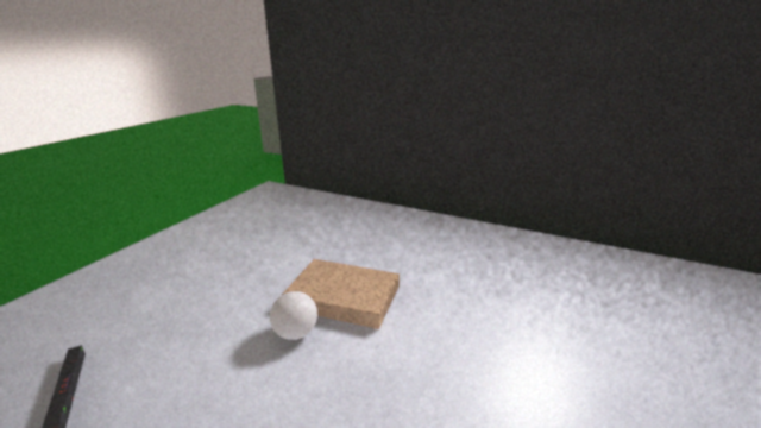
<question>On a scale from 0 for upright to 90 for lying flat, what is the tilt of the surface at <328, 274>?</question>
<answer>approximately 90°</answer>
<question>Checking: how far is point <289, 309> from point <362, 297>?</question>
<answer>approximately 8cm</answer>
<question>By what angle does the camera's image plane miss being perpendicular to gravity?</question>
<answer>approximately 65°</answer>
